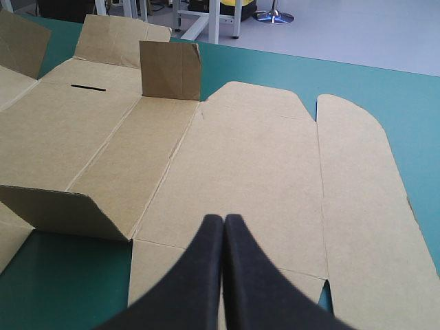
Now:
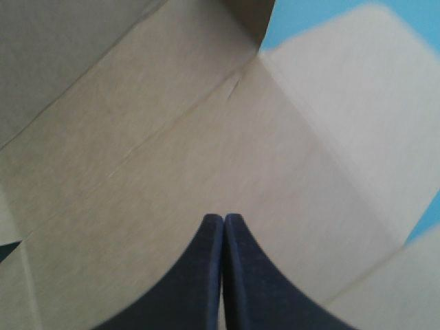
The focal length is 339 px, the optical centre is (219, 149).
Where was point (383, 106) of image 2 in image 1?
[359, 140]
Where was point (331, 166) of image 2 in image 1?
[318, 178]
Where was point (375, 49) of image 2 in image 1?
[346, 103]
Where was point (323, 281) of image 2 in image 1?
[320, 267]
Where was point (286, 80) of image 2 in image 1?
[274, 119]
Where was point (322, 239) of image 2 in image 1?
[316, 233]
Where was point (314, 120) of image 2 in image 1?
[300, 146]
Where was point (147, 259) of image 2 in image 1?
[146, 244]
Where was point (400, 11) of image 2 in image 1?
[363, 81]
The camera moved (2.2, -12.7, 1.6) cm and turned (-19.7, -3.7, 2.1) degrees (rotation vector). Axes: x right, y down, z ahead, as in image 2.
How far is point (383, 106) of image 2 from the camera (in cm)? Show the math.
In image 1: (359, 140)
Lens distortion: small
Without the rotation = (359, 140) rotated by (19.7, 3.7, -2.1) degrees = (395, 9)
Shift in y = 9 - 106 = -97 px
Pixels from centre = 9 - 149 = -140 px
Depth = (focal length · move down - pixels from centre · move ahead) / shift = (339 · (-12.7) - (-140) · 1.6) / (-97) = (-4305.3 - (-224)) / (-97) = -4081.3 / (-97) = 42.1 cm
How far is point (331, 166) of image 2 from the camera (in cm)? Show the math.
In image 1: (318, 178)
Lens distortion: small
Without the rotation = (318, 178) rotated by (19.7, 3.7, -2.1) degrees = (345, 54)
Shift in y = 54 - 166 = -112 px
Pixels from centre = 54 - 149 = -95 px
Depth = (focal length · move down - pixels from centre · move ahead) / shift = (339 · (-12.7) - (-95) · 1.6) / (-112) = (-4305.3 - (-152)) / (-112) = -4153.3 / (-112) = 37.1 cm
